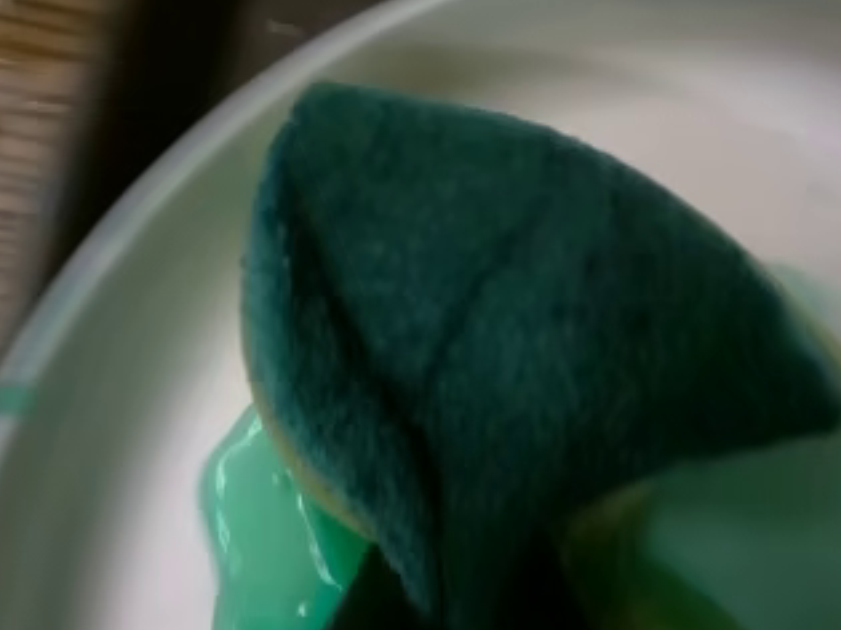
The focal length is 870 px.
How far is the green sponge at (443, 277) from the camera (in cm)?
9.9
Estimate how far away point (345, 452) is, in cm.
8.9
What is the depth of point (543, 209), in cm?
10.1
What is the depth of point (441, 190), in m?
0.101
